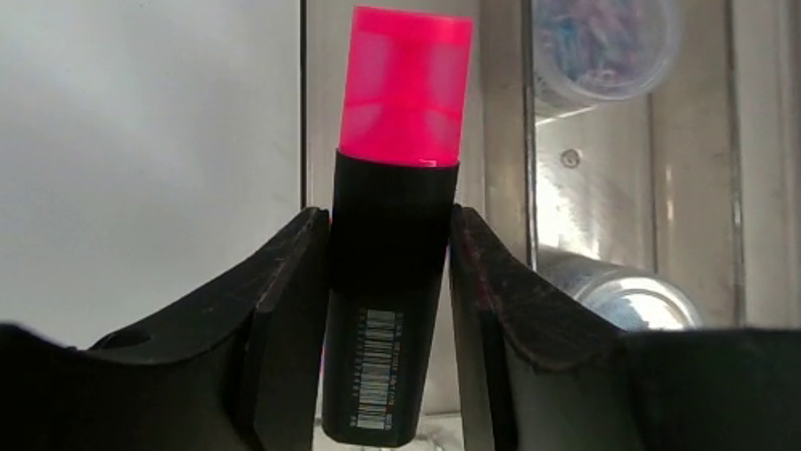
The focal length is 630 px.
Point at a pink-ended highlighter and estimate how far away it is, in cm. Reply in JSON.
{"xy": [397, 161], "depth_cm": 13.0}
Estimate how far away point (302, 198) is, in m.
0.258
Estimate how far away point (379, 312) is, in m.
0.138
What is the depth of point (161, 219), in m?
0.251
